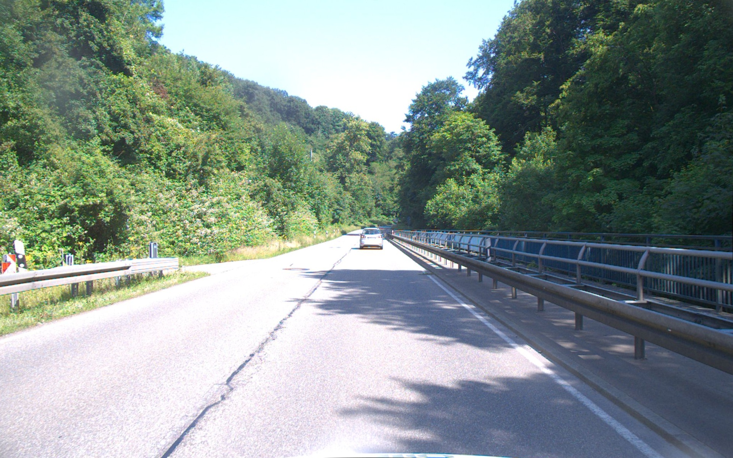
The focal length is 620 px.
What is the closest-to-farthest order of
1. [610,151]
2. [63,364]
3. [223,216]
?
1. [63,364]
2. [223,216]
3. [610,151]

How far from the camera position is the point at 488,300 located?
11.6m

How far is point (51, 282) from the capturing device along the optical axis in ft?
38.3

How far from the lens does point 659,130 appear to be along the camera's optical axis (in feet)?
111

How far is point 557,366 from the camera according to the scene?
6.08 m

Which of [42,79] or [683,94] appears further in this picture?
[683,94]

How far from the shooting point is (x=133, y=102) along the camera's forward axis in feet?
91.3

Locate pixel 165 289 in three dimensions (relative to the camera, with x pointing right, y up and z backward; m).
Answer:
(-4.59, -1.36, -13.70)

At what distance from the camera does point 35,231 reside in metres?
18.4

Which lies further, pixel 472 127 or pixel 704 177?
pixel 472 127

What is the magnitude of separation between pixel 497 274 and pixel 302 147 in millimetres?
33582

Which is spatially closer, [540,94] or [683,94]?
[683,94]

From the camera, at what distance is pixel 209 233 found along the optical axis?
95.3 ft

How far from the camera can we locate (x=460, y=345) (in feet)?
23.1

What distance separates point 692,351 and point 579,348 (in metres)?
1.09

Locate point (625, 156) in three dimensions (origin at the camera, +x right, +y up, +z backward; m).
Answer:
(14.53, 3.75, -35.34)

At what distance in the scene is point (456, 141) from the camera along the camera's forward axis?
253 ft

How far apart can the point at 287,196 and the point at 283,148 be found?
11.0ft

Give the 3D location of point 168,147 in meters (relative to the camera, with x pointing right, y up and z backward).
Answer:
(-10.61, 3.84, -32.09)

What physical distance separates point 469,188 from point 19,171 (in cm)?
5649

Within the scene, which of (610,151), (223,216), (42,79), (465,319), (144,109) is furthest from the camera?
(610,151)

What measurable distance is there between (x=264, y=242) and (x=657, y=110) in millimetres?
23875

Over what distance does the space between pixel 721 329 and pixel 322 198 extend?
2958 inches
